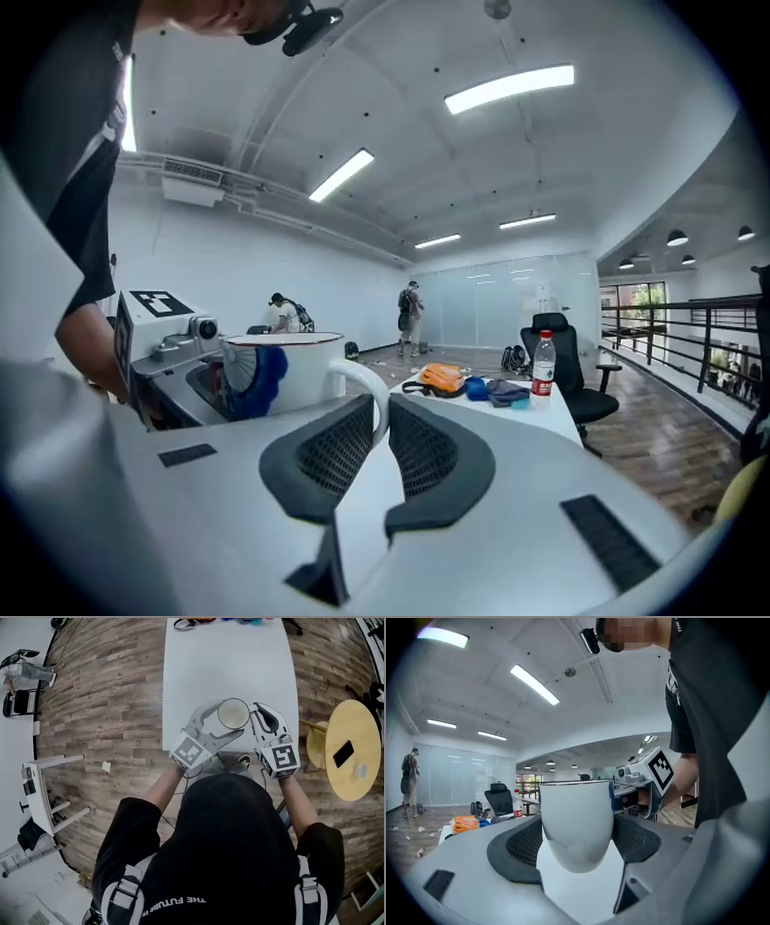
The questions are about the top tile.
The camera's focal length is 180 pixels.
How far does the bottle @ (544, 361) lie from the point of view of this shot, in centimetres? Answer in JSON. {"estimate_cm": 41}
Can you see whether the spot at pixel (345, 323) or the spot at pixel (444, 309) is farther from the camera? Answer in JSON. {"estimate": "spot at pixel (444, 309)"}
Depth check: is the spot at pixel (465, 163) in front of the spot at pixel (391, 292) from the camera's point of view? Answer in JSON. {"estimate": true}
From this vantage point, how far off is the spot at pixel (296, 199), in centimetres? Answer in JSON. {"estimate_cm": 317}
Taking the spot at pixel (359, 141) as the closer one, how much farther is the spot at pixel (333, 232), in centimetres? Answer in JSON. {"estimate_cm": 137}
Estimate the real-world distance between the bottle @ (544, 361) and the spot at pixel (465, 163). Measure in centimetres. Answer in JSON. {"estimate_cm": 393}
